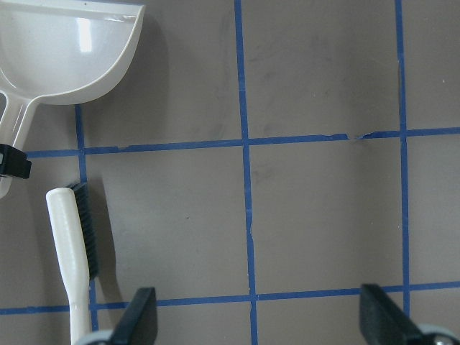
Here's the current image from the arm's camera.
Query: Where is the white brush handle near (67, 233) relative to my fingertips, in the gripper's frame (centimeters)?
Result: 23.3 to the left / 5.1 down / 28.4 forward
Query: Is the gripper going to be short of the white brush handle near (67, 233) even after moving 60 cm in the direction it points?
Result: No
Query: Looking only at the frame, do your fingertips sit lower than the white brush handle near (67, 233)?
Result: Yes
